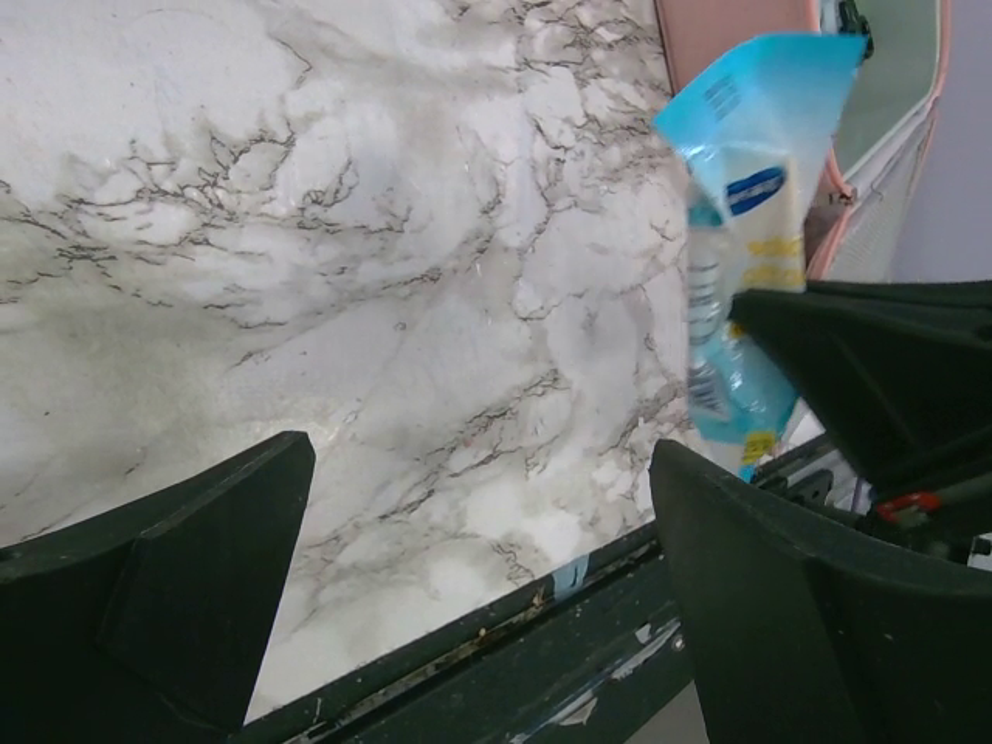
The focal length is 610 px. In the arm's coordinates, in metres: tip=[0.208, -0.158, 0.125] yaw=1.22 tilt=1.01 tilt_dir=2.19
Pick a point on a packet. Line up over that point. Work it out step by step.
Packet: pixel (752, 124)
Spot straight below the gripper: (285, 407)
Error right in the picture ≈ 0.098 m
Error up in the picture ≈ 0.095 m
Picture right, in the arm's axes = (cos(yaw), sin(yaw)) = (cos(1.22), sin(1.22)) = (0.344, 0.939)
Picture up, in the arm's axes = (-sin(yaw), cos(yaw)) = (-0.939, 0.344)
Move = error right × picture right + error up × picture up = 0.098 × (0.344, 0.939) + 0.095 × (-0.939, 0.344) = (-0.055, 0.125) m
Goal = tip + move = (0.208, -0.158) + (-0.055, 0.125) = (0.153, -0.033) m
Length of the move = √((-0.055)² + 0.125²) = 0.137 m
Already lined up (within 0.02 m)? 0.137 ≥ 0.02, so no
